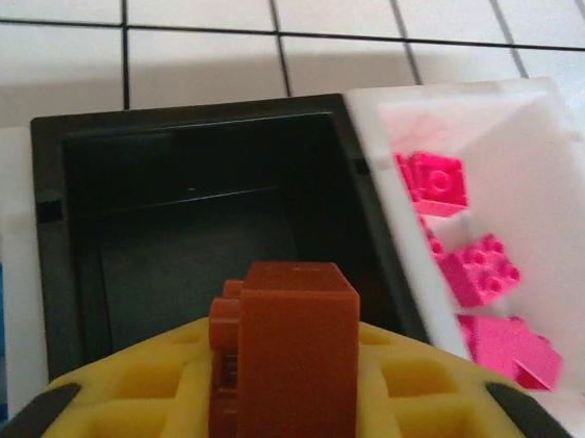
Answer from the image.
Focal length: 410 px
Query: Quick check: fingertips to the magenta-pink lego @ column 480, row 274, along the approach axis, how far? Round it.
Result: 11 centimeters
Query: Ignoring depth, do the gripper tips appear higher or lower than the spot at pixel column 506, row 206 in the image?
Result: Lower
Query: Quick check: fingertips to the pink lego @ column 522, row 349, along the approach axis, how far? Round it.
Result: 8 centimeters
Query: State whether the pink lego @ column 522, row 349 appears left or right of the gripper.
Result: Right
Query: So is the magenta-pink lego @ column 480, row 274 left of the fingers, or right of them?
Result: Right
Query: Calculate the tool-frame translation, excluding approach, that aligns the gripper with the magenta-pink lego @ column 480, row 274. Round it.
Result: Right: 11 centimeters, then down: 7 centimeters
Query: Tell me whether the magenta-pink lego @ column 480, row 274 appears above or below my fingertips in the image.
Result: Above
